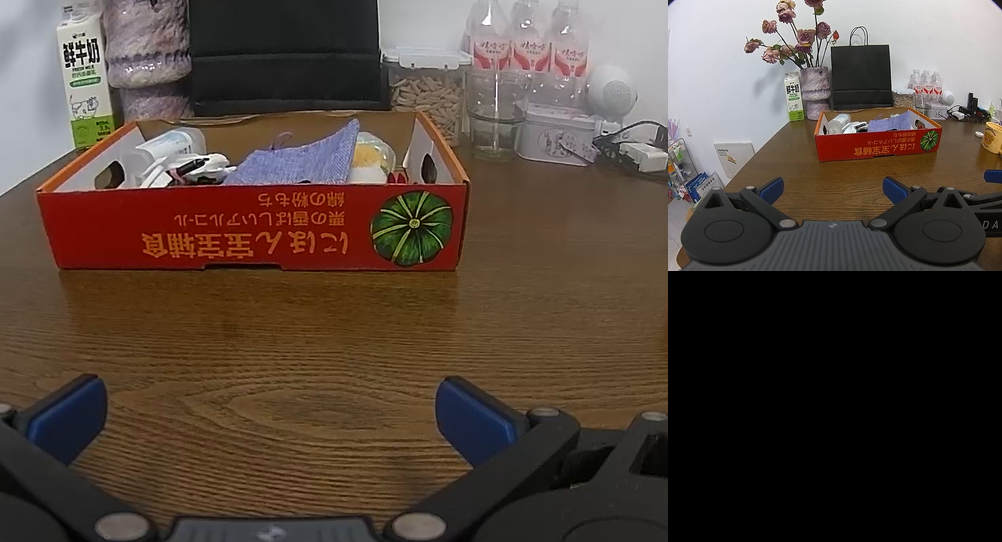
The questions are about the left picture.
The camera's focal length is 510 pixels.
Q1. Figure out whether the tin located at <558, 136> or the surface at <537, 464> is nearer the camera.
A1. Going with the surface at <537, 464>.

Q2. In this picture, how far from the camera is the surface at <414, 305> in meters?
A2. The surface at <414, 305> sits about 0.339 m away.

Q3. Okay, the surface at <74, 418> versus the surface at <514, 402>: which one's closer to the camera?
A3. The surface at <74, 418>, by the look of it.

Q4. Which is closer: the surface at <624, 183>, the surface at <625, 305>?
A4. I'd say the surface at <625, 305>.

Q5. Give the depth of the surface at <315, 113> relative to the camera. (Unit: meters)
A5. The depth is 0.531 m.

